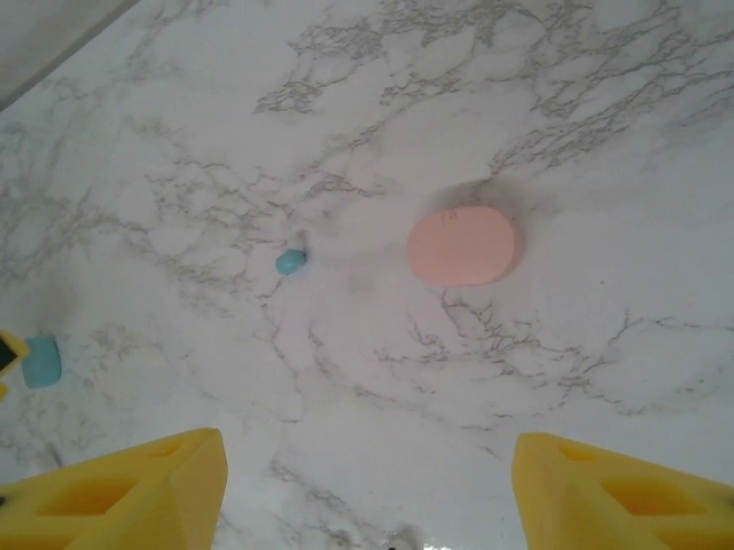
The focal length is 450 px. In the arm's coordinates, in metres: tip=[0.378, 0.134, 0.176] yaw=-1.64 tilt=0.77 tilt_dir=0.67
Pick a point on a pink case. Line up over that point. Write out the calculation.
Pink case: at (462, 246)
Where the gripper would land: (544, 366)
Error right in the picture ≈ -0.031 m
Error up in the picture ≈ 0.061 m
Picture right, in the arm's axes = (cos(yaw), sin(yaw)) = (cos(-1.64), sin(-1.64)) = (-0.069, -0.998)
Picture up, in the arm's axes = (-sin(yaw), cos(yaw)) = (0.998, -0.069)
Move = error right × picture right + error up × picture up = -0.031 × (-0.069, -0.998) + 0.061 × (0.998, -0.069) = (0.063, 0.027) m
Goal = tip + move = (0.378, 0.134) + (0.063, 0.027) = (0.441, 0.161) m
Length of the move = √(0.063² + 0.027²) = 0.069 m
Already lined up (within 0.02 m)? 0.069 ≥ 0.02, so no
